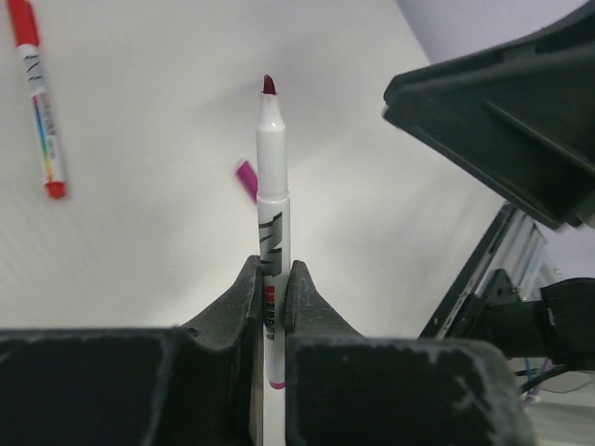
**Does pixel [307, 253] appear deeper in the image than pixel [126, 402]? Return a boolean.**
True

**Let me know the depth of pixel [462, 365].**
About 3.2 cm.

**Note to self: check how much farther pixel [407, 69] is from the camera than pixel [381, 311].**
About 17.5 cm.

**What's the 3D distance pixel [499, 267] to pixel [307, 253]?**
About 35.4 cm.

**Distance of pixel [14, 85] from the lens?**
About 22.3 cm.

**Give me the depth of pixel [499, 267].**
About 52.6 cm.

